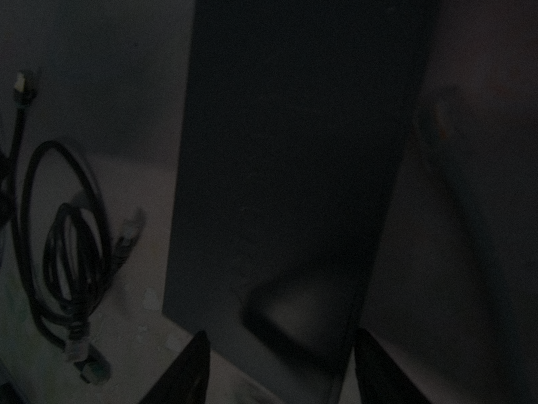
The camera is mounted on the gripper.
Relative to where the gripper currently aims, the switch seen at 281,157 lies 0.003 m right and 0.065 m up.
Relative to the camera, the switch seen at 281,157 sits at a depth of 0.090 m.
